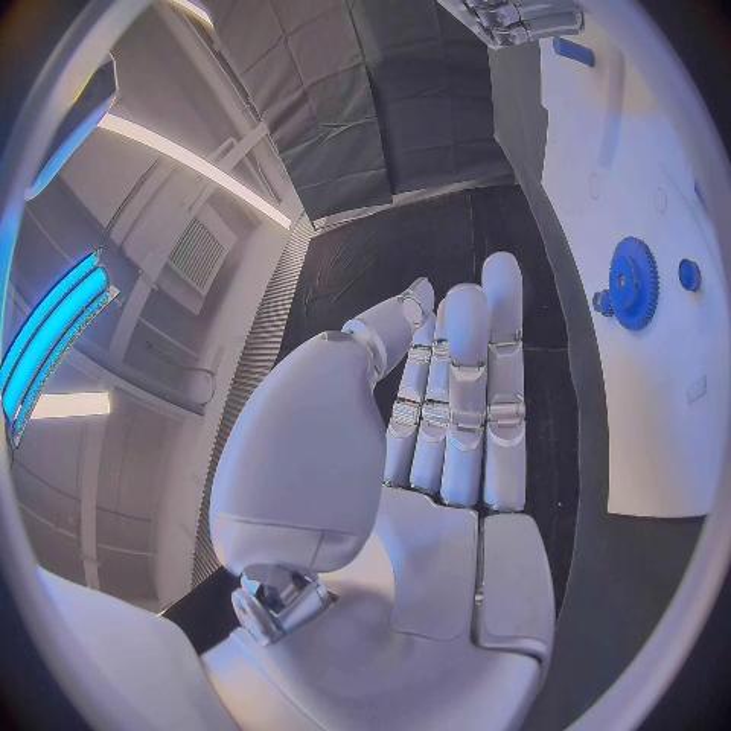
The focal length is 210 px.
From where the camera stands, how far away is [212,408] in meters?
1.221

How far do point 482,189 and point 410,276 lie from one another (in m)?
0.627

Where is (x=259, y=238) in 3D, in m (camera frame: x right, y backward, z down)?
(-1.186, -1.908, -1.111)

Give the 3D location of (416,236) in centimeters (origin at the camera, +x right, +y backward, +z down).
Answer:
(23.7, -94.8, -51.9)

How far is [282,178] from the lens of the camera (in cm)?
211.5

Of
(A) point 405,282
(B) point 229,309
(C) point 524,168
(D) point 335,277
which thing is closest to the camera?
(C) point 524,168

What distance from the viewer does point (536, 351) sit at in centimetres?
57.4

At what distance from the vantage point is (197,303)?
1.436 metres

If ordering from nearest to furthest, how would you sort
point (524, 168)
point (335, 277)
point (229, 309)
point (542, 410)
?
point (524, 168), point (542, 410), point (335, 277), point (229, 309)

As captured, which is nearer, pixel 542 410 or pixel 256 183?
pixel 542 410

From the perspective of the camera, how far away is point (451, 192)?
0.961 m

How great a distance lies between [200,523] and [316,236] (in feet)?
5.747

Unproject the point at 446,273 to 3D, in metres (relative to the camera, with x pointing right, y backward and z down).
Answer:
(0.326, -0.802, -0.313)

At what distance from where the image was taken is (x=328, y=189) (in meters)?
1.132

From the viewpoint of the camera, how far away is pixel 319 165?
1.006 metres

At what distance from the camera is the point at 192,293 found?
1381 mm

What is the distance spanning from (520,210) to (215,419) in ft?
6.642

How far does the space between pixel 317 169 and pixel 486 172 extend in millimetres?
984

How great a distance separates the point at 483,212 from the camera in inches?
32.51

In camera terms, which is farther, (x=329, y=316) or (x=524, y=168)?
(x=329, y=316)

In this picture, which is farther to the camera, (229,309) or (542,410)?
(229,309)

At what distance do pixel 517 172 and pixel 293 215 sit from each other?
2035 mm

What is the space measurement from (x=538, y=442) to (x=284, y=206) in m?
2.768
